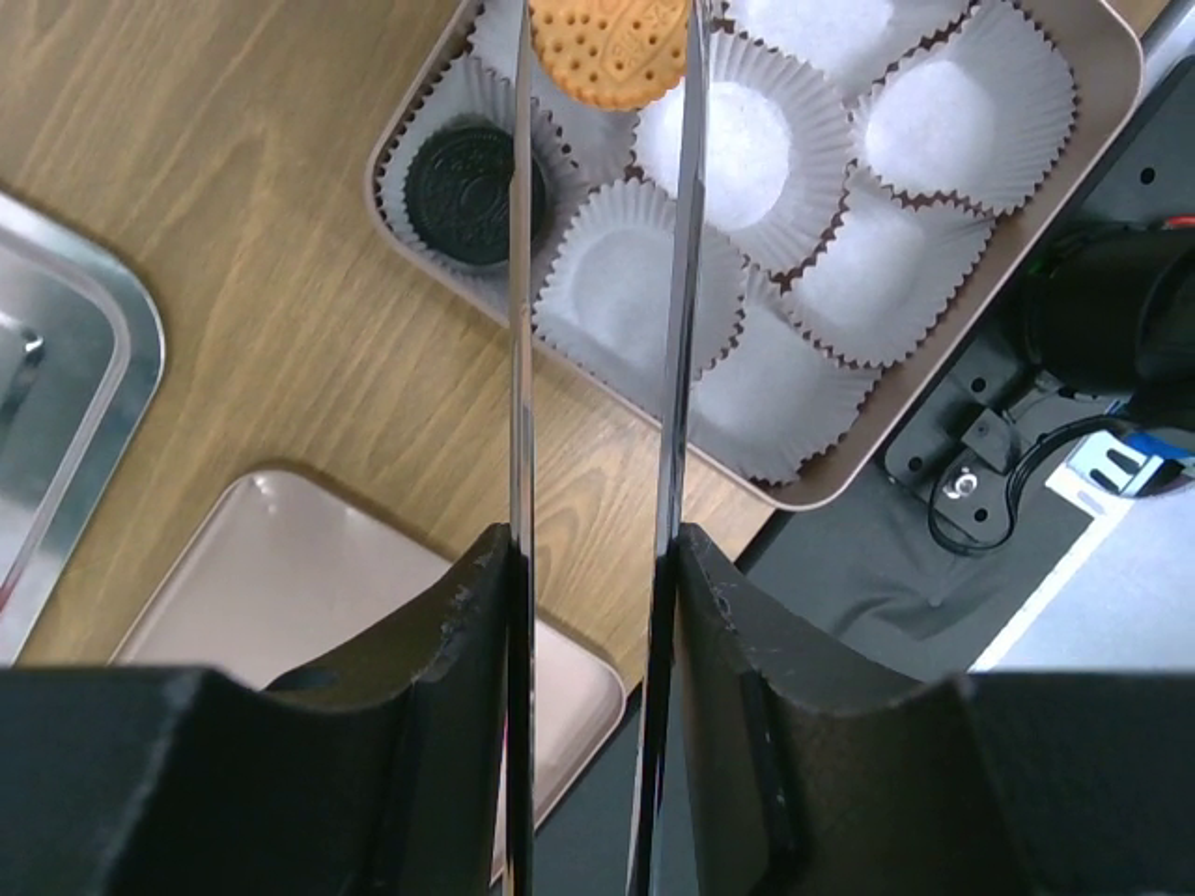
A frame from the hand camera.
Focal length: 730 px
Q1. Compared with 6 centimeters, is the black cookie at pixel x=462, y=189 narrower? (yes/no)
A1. Yes

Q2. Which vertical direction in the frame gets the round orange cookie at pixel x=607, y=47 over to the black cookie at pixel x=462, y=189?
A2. down

